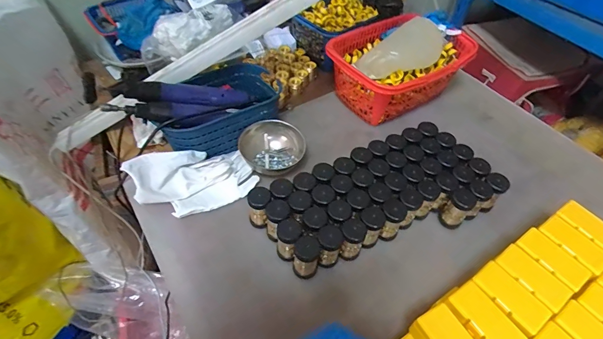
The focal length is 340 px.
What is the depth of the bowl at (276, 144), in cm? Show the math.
Edge pixels: (237, 147), (306, 147)
Physical size: about 12.3 cm
Size in pixels = 306 - 237 = 69 px
Depth = focal length * physical size / size in pixels = 340 * 12.3 / 69 = 60.6 cm
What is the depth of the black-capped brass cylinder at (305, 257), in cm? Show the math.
Edge pixels: (309, 235), (304, 279)
Physical size: about 6.1 cm
Size in pixels = sqrt((309 - 304)^2 + (279 - 235)^2) = 44 px
Depth = focal length * physical size / size in pixels = 340 * 6.1 / 44 = 47.1 cm
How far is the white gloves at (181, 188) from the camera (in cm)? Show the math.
Edge pixels: (135, 186), (259, 179)
Physical size: about 20.2 cm
Size in pixels = sqrt((259 - 135)^2 + (186 - 179)^2) = 124 px
Depth = focal length * physical size / size in pixels = 340 * 20.2 / 124 = 55.4 cm
